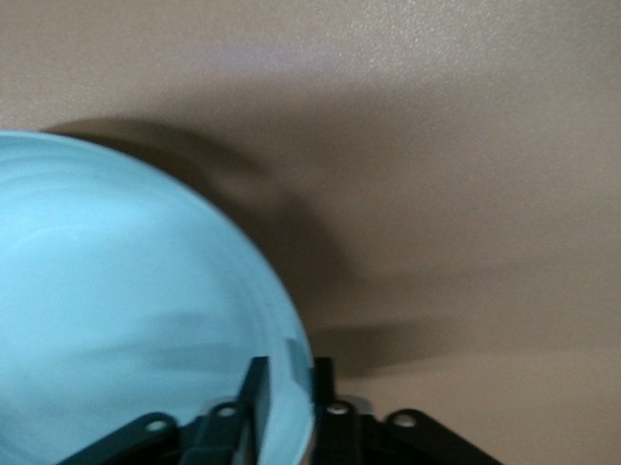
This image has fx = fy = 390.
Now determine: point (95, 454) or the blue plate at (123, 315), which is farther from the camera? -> The blue plate at (123, 315)
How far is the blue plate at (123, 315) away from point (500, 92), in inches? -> 6.8 in
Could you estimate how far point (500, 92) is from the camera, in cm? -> 13.2 cm
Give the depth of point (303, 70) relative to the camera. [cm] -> 13.5 cm
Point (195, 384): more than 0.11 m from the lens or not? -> Yes
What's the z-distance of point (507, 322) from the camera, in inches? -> 6.3 in
